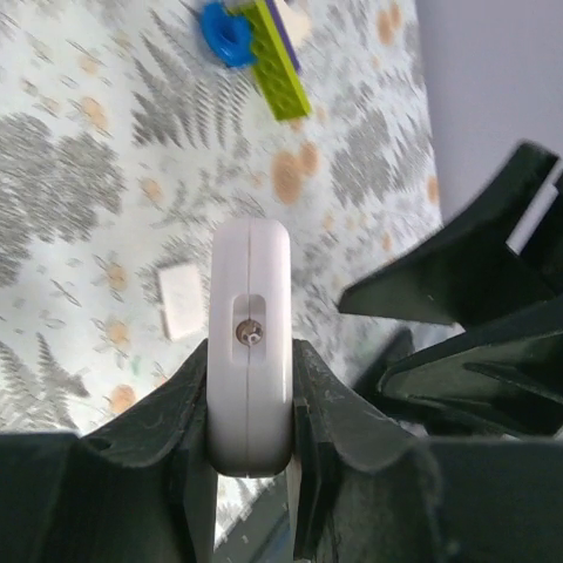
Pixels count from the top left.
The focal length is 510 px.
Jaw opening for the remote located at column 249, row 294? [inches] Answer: 0.7 inches
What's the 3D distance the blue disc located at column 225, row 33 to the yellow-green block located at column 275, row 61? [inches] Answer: 1.8 inches
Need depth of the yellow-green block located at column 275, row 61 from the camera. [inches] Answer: 15.2 inches
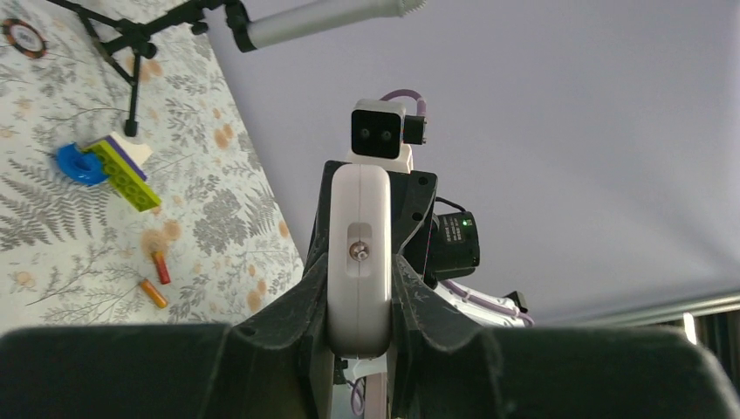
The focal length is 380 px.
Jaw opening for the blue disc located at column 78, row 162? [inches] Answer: 1.3 inches
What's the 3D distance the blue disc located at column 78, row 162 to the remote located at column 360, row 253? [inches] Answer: 17.4 inches
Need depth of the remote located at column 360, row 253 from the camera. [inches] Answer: 3.9 inches
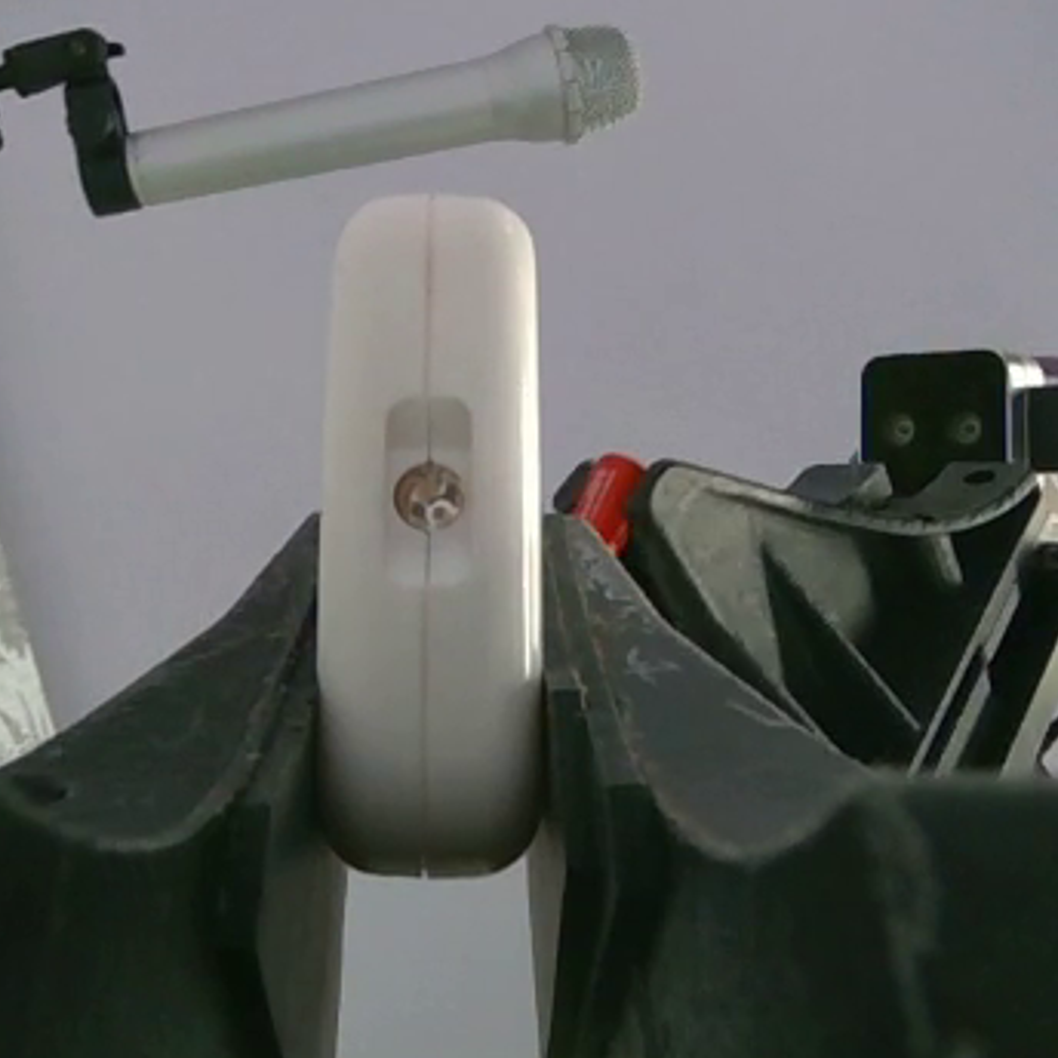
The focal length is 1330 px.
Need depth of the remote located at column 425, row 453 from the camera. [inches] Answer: 4.0 inches
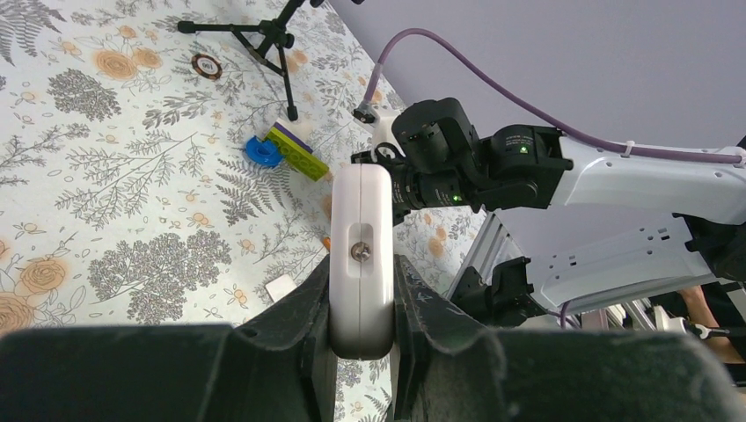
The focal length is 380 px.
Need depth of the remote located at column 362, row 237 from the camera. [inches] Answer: 3.9 inches
